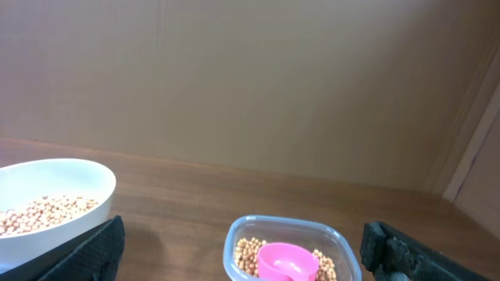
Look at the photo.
How distant is the bowl located at (51,176) from the gripper fingertips?
1: 40 cm
2: 58 cm
Answer:
1: 40 cm
Needed: the hand-frame displacement taking the fingertips to the pink scoop.
1: right: 5 cm, then down: 21 cm, then forward: 16 cm
2: left: 5 cm, then up: 21 cm, then forward: 16 cm
3: left: 5 cm, then down: 21 cm, then forward: 16 cm
4: right: 5 cm, then up: 21 cm, then forward: 16 cm
Answer:
1: right: 5 cm, then down: 21 cm, then forward: 16 cm
Where is the container located at (309,234) relative to my fingertips, in my own frame?
1: left: 9 cm, then down: 20 cm, then forward: 20 cm
2: right: 9 cm, then down: 20 cm, then forward: 20 cm
3: left: 9 cm, then up: 20 cm, then forward: 20 cm
4: right: 9 cm, then up: 20 cm, then forward: 20 cm
Answer:
2: right: 9 cm, then down: 20 cm, then forward: 20 cm
